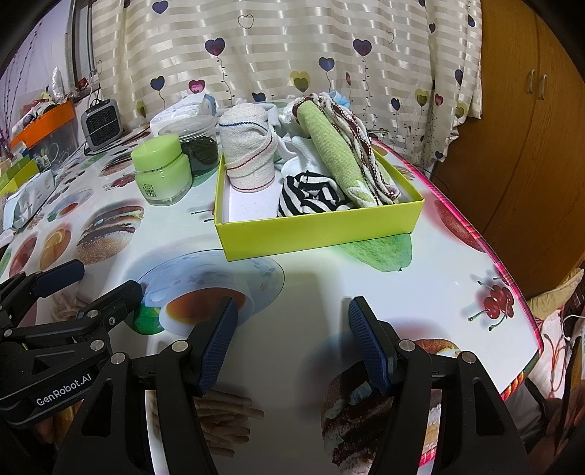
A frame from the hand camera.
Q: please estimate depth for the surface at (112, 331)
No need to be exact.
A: 106 mm
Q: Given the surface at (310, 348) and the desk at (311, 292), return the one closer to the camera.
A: The surface at (310, 348)
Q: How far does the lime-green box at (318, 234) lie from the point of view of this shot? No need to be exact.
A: 146 mm
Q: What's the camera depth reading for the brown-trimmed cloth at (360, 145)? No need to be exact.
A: 145 mm
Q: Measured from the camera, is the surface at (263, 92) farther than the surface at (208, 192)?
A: Yes
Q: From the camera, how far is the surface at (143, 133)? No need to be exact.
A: 438 mm
